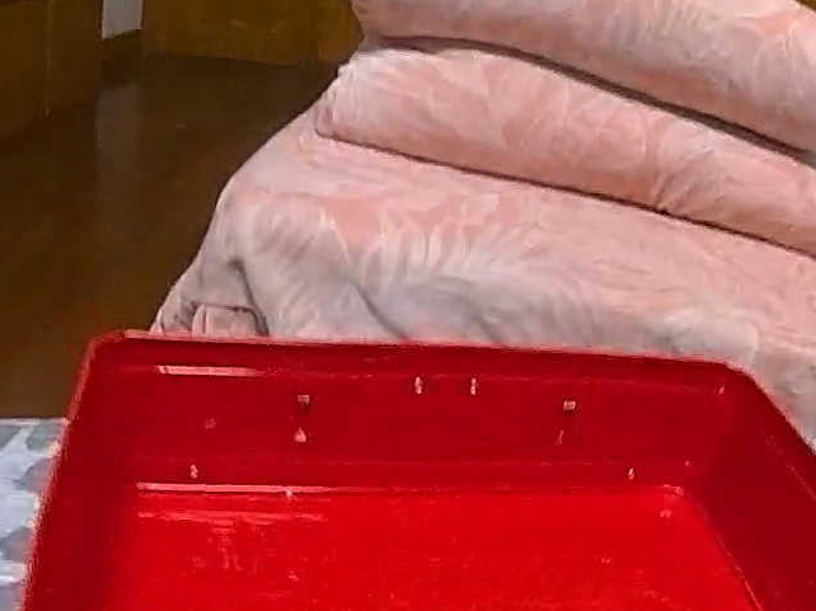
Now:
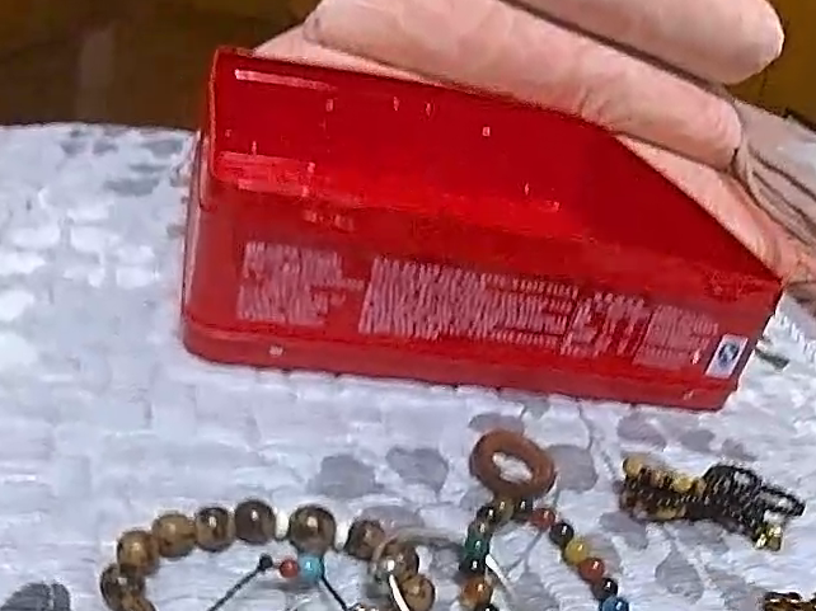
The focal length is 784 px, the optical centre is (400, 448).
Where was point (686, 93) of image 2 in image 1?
[783, 170]
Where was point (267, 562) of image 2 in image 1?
out of view
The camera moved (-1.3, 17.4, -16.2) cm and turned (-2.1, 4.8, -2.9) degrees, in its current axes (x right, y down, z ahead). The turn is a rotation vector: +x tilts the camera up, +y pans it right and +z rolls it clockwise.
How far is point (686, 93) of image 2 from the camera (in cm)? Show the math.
Match in image 1: (783, 170)
Lens distortion: too large to triangulate
Depth ≈ 96.7 cm
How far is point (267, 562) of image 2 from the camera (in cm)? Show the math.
Match in image 1: out of view, so can't triangulate
Depth ≈ 19.9 cm
